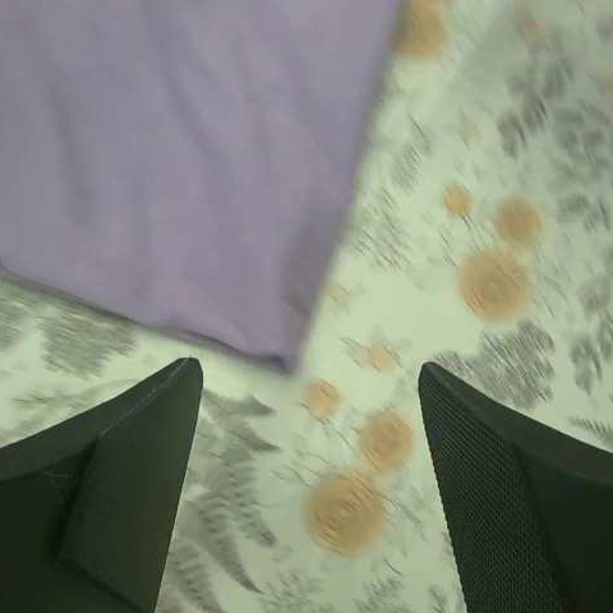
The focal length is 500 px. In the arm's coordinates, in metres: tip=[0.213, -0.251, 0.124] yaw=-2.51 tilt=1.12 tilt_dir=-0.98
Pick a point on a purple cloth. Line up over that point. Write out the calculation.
Purple cloth: at (143, 158)
Spot straight below the gripper: (289, 397)
Error right in the picture ≈ -0.081 m
Error up in the picture ≈ 0.123 m
Picture right, in the arm's axes = (cos(yaw), sin(yaw)) = (cos(-2.51), sin(-2.51)) = (-0.807, -0.590)
Picture up, in the arm's axes = (-sin(yaw), cos(yaw)) = (0.590, -0.807)
Move = error right × picture right + error up × picture up = -0.081 × (-0.807, -0.590) + 0.123 × (0.590, -0.807) = (0.138, -0.051) m
Target = tip + move = (0.213, -0.251) + (0.138, -0.051) = (0.351, -0.302) m
Length of the move = √(0.138² + (-0.051)²) = 0.147 m
Lined up before moving (within 0.02 m)? 0.147 ≥ 0.02, so no
